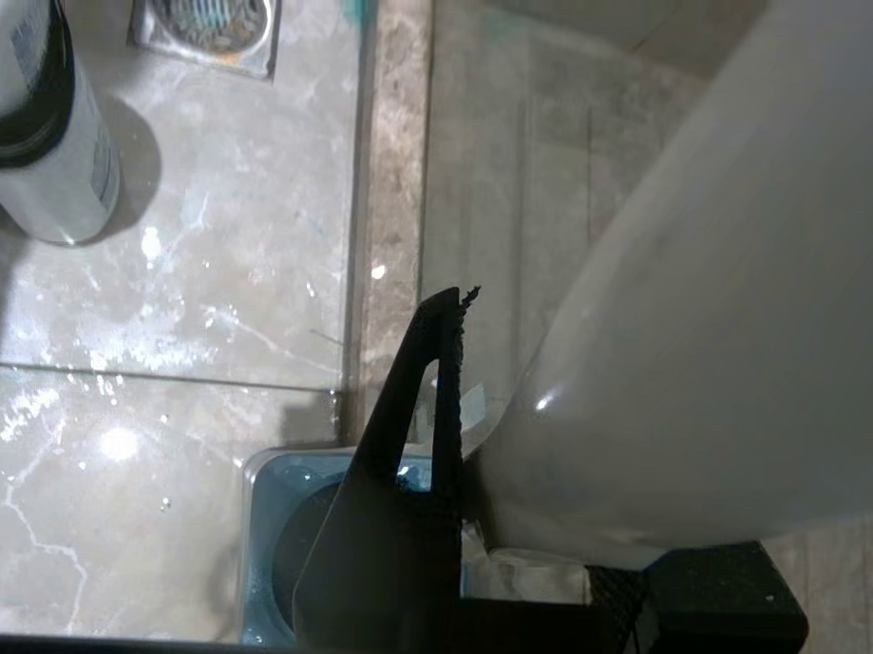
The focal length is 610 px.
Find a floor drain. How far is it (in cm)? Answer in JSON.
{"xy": [202, 28], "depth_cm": 49.4}
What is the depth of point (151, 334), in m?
0.44
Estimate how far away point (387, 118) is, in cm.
48.4
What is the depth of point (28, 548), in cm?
38.8
